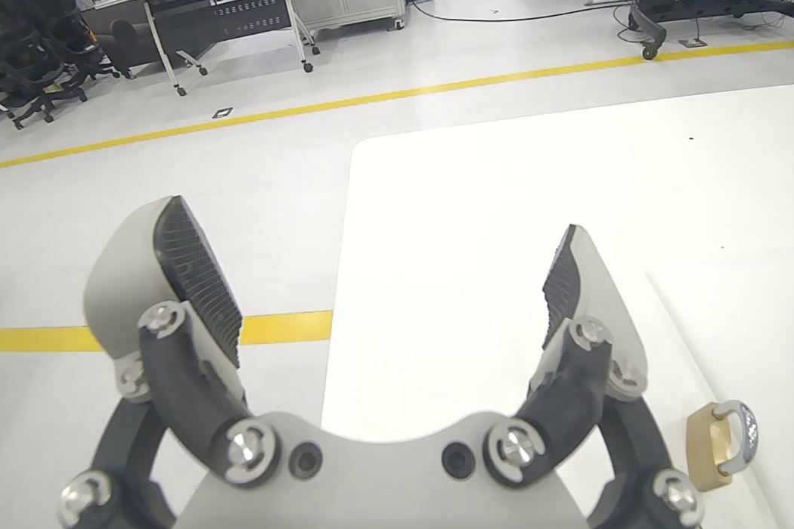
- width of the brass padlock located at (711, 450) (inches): 1.6
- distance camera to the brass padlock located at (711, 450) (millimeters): 194
